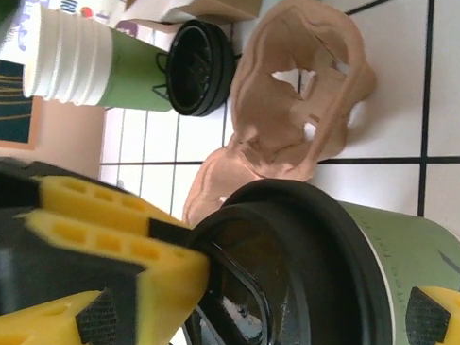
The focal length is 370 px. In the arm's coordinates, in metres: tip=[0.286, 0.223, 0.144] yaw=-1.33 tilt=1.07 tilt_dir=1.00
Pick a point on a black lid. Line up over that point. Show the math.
Black lid: pixel (291, 318)
Where the gripper would land: (296, 304)
Gap right in the image ≈ -0.005 m
Gap up in the image ≈ -0.005 m
Image right, in the arm's axes = (cos(yaw), sin(yaw)) = (cos(-1.33), sin(-1.33)) = (0.238, -0.971)
Image up, in the arm's axes = (-sin(yaw), cos(yaw)) = (0.971, 0.238)
Move = gap right · image right + gap up · image up = -0.005 · (0.238, -0.971) + (-0.005) · (0.971, 0.238) = (-0.006, 0.004) m
Goal = tip + move = (0.286, 0.223) + (-0.006, 0.004) = (0.280, 0.227) m
Distance to move = √((-0.006)² + 0.004²) = 0.007 m
Already lined up (within 0.02 m)? 0.007 < 0.02, so yes
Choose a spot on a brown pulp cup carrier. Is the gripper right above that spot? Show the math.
Brown pulp cup carrier: pixel (276, 49)
Where the gripper would land: (296, 304)
Gap right in the image ≈ -0.093 m
Gap up in the image ≈ 0.150 m
Image right, in the arm's axes = (cos(yaw), sin(yaw)) = (cos(-1.33), sin(-1.33)) = (0.238, -0.971)
Image up, in the arm's axes = (-sin(yaw), cos(yaw)) = (0.971, 0.238)
Move = gap right · image right + gap up · image up = -0.093 · (0.238, -0.971) + 0.150 · (0.971, 0.238) = (0.124, 0.126) m
Goal = tip + move = (0.286, 0.223) + (0.124, 0.126) = (0.410, 0.349) m
Distance to move = √(0.124² + 0.126²) = 0.177 m
Lined up (within 0.02 m)? 0.177 ≥ 0.02, so no
